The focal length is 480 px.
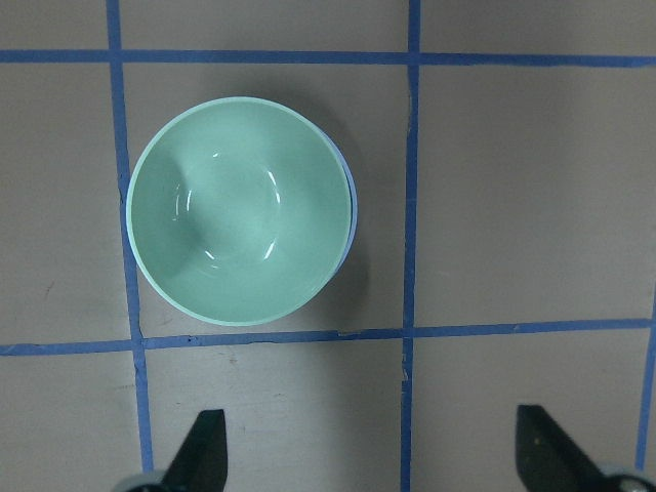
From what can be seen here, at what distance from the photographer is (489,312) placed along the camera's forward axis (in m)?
0.439

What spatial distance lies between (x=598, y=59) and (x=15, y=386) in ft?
1.905

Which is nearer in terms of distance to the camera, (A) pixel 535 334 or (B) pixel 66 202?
(B) pixel 66 202

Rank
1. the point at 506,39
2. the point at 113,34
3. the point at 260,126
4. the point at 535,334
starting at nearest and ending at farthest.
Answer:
the point at 260,126 < the point at 113,34 < the point at 506,39 < the point at 535,334

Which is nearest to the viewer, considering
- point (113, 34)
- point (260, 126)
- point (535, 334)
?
point (260, 126)

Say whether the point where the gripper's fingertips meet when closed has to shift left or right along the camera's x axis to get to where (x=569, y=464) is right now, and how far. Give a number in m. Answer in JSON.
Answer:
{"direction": "right", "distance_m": 0.044}

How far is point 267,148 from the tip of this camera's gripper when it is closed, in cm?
25.3

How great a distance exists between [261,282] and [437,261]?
0.525ft

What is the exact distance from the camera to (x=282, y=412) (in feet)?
1.440

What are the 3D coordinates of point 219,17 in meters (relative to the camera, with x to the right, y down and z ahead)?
(-0.089, -0.184, 0.379)

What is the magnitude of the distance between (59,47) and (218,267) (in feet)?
0.698

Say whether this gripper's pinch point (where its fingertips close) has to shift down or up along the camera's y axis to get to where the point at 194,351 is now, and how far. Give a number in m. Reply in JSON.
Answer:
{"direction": "down", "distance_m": 0.034}

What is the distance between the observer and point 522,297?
0.439 meters

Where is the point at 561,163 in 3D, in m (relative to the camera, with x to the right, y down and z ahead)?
(0.204, -0.075, 0.421)

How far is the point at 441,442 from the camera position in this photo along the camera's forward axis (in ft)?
1.498

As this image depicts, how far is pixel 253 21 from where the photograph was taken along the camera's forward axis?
0.382m

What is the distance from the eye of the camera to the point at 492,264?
43.2 cm

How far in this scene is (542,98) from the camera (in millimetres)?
411

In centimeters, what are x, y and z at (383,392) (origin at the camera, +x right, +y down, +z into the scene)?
(5.0, 13.4, 44.3)

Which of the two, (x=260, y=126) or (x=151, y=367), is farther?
(x=151, y=367)

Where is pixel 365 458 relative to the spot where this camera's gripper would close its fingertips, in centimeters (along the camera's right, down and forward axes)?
(2.1, 14.3, 29.3)

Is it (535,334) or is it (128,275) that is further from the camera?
(535,334)

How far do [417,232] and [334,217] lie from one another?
99mm

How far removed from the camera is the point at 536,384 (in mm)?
454

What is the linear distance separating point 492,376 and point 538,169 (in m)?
0.196

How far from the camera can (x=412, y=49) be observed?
39.5 centimetres

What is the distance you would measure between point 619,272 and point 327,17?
34.8 cm
